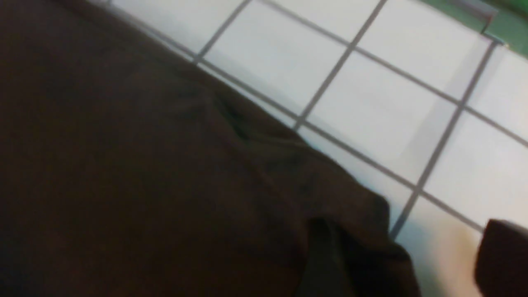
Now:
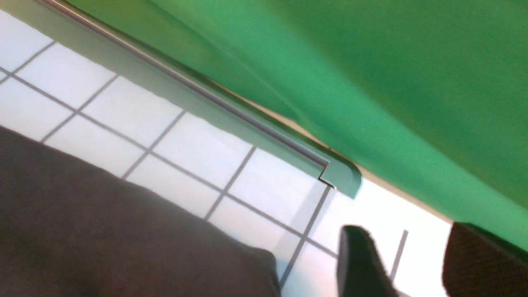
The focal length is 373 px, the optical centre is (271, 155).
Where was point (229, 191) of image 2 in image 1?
[359, 44]
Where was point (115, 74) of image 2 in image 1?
out of view
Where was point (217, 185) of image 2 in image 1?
[343, 37]
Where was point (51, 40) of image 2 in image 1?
out of view
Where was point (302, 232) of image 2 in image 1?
[459, 99]
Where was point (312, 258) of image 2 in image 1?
[475, 132]
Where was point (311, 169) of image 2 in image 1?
[472, 20]
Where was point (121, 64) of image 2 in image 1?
out of view
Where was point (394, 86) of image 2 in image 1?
out of view
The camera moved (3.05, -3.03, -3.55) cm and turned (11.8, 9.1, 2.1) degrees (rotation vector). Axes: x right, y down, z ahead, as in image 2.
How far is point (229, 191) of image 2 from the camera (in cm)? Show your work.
Same point in image 1: (359, 44)
Lens distortion: small
Corrected for the turn = (359, 44) rotated by (-11.8, -9.1, -2.1) degrees = (293, 124)
Disparity in y = 124 - 191 = -67 px
Pixels from centre = 124 - 155 = -31 px
Depth = (focal length × move down - pixels from centre × move ahead) / disparity = (373 × (-3.03) - (-31) × (-3.55)) / (-67) = (-1130.19 - 110.05) / (-67) = -1240.24 / (-67) = 18.5 cm
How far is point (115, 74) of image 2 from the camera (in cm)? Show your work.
Same point in image 1: out of view, so can't triangulate
Depth ≈ 22.0 cm
